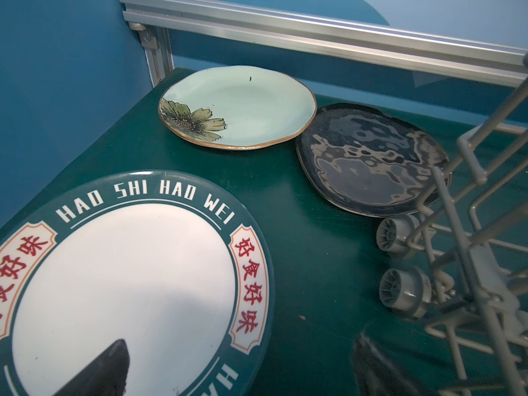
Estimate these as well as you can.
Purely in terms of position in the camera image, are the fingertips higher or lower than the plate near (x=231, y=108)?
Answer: The fingertips are lower in the camera image.
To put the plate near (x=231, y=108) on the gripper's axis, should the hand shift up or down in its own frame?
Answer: Move up.
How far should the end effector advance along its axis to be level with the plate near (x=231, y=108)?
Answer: Roughly 265 mm ahead of the tips.
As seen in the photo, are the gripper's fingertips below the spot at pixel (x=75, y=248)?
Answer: Yes.
